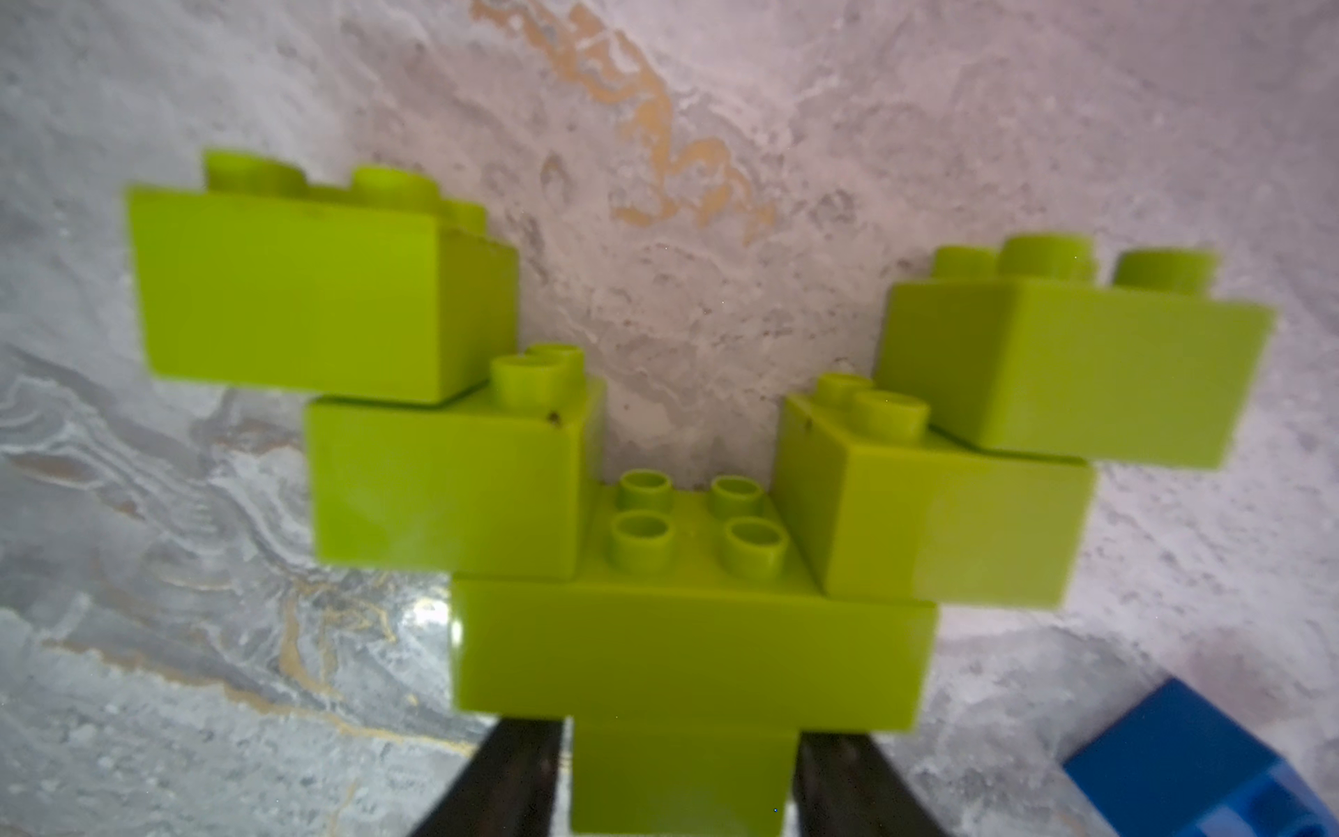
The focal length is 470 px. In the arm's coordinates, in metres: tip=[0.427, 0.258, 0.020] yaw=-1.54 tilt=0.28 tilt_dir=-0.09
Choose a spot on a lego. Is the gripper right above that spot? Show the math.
Lego: pixel (687, 638)
Spot straight below the gripper: (673, 677)
Gap right in the picture ≈ 0.001 m
Gap up in the picture ≈ 0.029 m
Picture right, in the arm's axes = (cos(yaw), sin(yaw)) = (cos(-1.54), sin(-1.54)) = (0.031, -1.000)
Picture up, in the arm's axes = (-sin(yaw), cos(yaw)) = (1.000, 0.031)
Move = gap right × picture right + gap up × picture up = 0.001 × (0.031, -1.000) + 0.029 × (1.000, 0.031) = (0.029, 0.000) m
Target = tip + move = (0.427, 0.258) + (0.029, 0.000) = (0.456, 0.258) m
Distance to move = √(0.029² + 0.000²) = 0.029 m
Lined up (within 0.02 m)? 0.029 ≥ 0.02, so no
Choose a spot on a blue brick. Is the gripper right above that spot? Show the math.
Blue brick: pixel (1217, 768)
Spot straight below the gripper: (673, 677)
Gap right in the picture ≈ 0.106 m
Gap up in the picture ≈ -0.013 m
Picture right, in the arm's axes = (cos(yaw), sin(yaw)) = (cos(-1.54), sin(-1.54)) = (0.031, -1.000)
Picture up, in the arm's axes = (-sin(yaw), cos(yaw)) = (1.000, 0.031)
Move = gap right × picture right + gap up × picture up = 0.106 × (0.031, -1.000) + (-0.013) × (1.000, 0.031) = (-0.010, -0.106) m
Target = tip + move = (0.427, 0.258) + (-0.010, -0.106) = (0.417, 0.152) m
Distance to move = √((-0.010)² + (-0.106)²) = 0.106 m
Lined up (within 0.02 m)? 0.106 ≥ 0.02, so no
